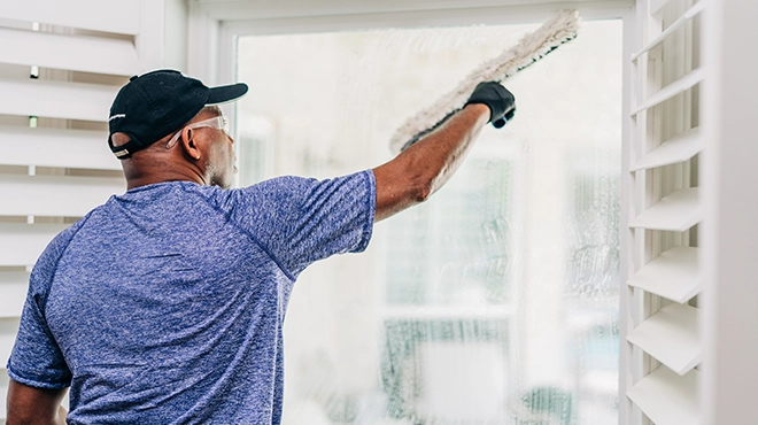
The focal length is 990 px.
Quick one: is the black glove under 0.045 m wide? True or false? False.
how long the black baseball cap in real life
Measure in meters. Around 0.25 m.
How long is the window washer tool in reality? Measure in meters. Around 0.44 m.
